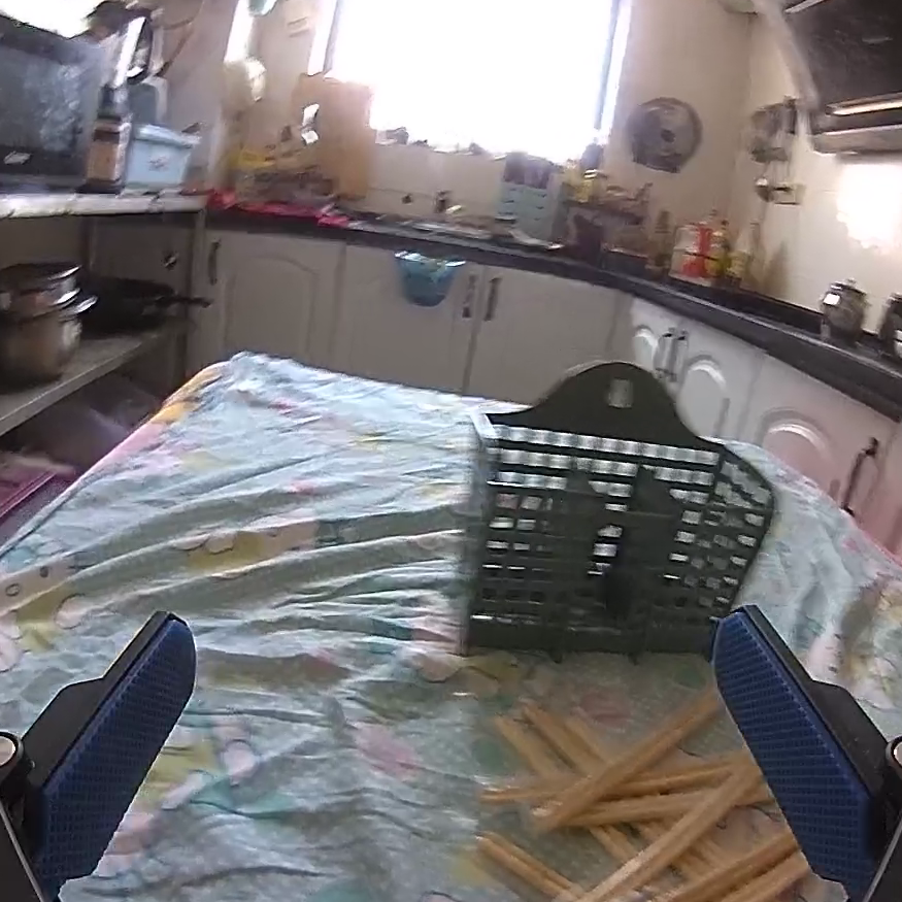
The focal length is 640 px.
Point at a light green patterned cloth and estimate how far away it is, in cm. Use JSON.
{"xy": [293, 883], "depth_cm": 19.2}
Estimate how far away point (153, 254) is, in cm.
166.9
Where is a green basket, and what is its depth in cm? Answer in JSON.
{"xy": [620, 530], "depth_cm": 34.3}
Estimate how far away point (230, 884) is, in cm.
18.5
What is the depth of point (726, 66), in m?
2.026
